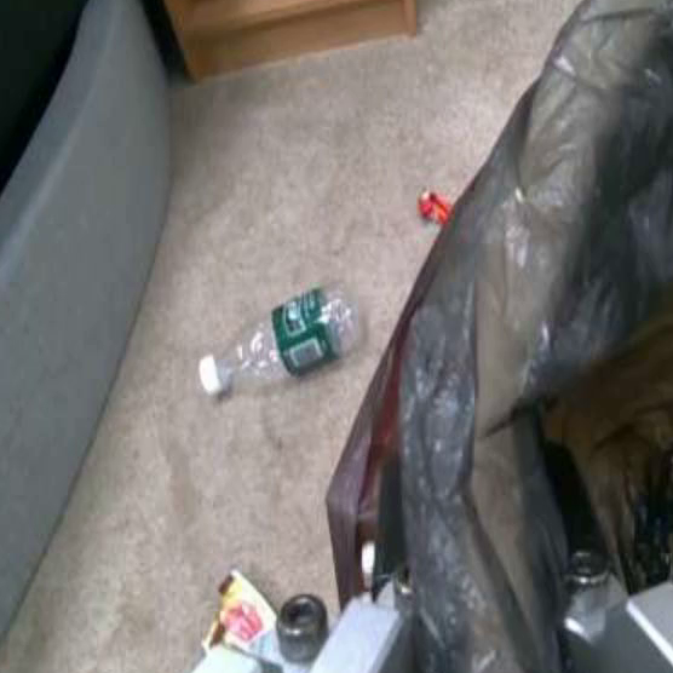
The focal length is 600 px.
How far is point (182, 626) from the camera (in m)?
0.598
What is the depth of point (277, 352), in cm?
68.2
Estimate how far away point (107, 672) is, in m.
0.588
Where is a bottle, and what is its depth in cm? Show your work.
Pixel: (314, 331)
Opposite edges: (202, 385), (355, 309)
Size in pixels = sqrt((355 - 202)^2 + (385 - 309)^2) = 171 px
True size: about 19.0 cm
Depth = focal length * true size / size in pixels = 600 * 19.0 / 171 = 66.7 cm
